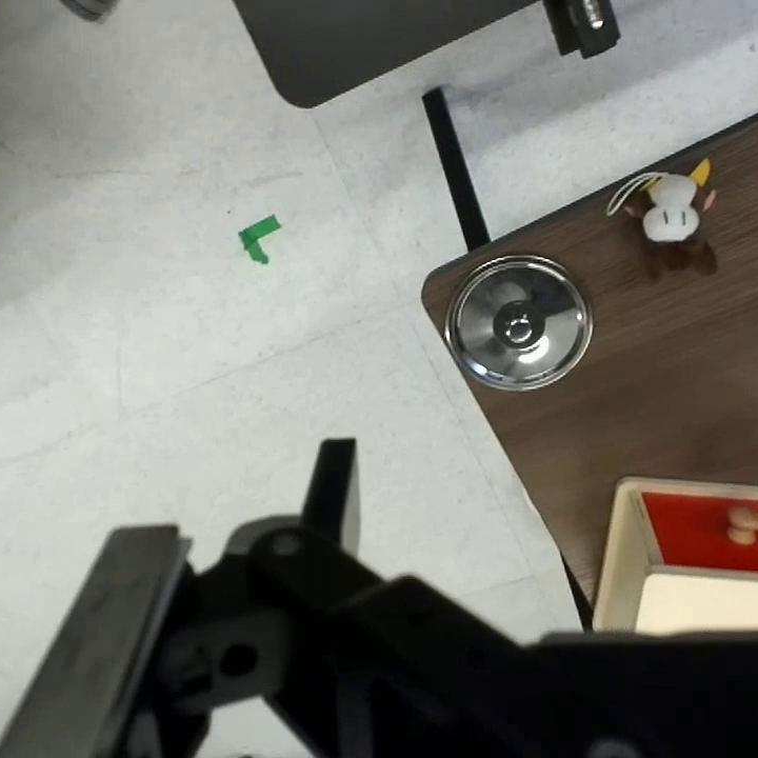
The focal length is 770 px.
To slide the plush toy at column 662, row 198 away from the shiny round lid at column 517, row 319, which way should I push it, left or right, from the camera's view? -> Right.
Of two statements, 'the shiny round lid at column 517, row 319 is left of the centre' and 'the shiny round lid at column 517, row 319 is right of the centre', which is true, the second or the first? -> The second.
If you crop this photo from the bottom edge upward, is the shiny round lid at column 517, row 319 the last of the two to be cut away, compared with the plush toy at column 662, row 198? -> No.
